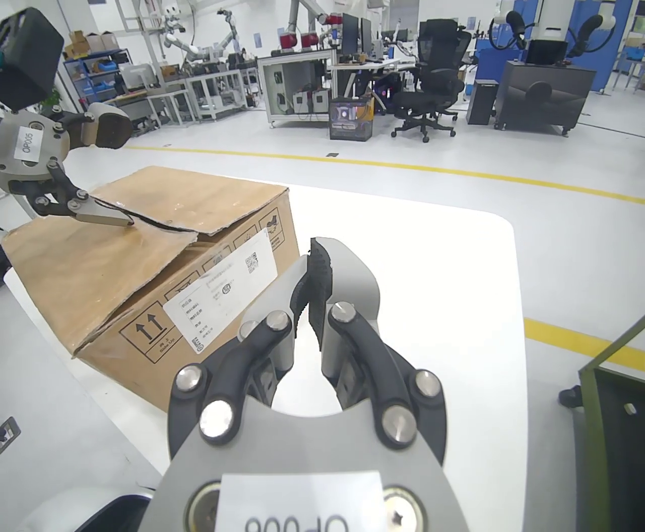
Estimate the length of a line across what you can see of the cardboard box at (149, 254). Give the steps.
Physical size ~ 21.8 cm
Opposite edges: (64, 346), (221, 177)
Size in the image = sqrt((221 - 64)**2 + (346 - 177)**2) = 231 px
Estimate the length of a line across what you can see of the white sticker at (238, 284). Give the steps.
Physical size ~ 11.9 cm
Opposite edges: (179, 330), (273, 258)
Size in the image = sqrt((273 - 179)**2 + (330 - 258)**2) = 118 px
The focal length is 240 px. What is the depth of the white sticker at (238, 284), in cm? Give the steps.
Distance from the camera = focal length * physical size / size in the image = 240 * 11.9 / 118 = 24.2 cm
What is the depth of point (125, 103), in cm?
440.7
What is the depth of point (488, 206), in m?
1.60
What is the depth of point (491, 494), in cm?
18.8
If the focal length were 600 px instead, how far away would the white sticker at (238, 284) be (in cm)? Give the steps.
Distance from the camera = focal length * physical size / size in the image = 600 * 11.9 / 118 = 60.5 cm
